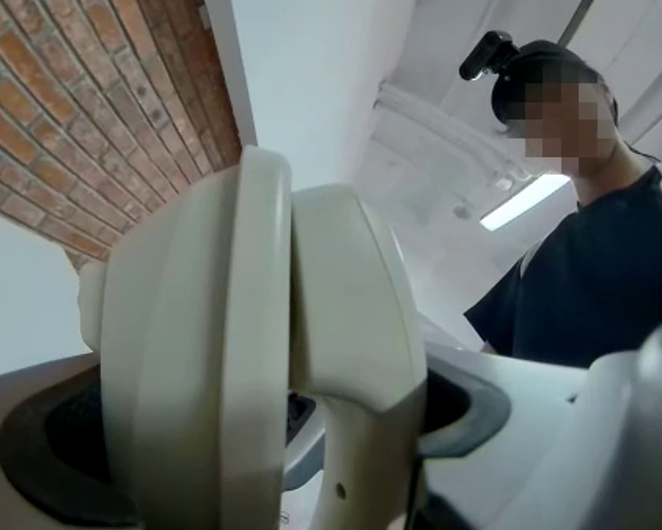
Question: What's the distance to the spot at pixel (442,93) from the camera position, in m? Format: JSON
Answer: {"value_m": 1.679}

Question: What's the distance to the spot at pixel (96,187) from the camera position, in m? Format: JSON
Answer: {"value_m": 0.401}

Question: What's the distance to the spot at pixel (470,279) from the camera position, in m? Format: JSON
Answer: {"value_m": 3.560}

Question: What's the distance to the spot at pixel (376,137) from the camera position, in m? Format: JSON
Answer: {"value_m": 2.389}

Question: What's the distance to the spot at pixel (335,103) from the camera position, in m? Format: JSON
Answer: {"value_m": 1.081}

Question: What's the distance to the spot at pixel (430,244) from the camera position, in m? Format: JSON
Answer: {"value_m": 3.464}

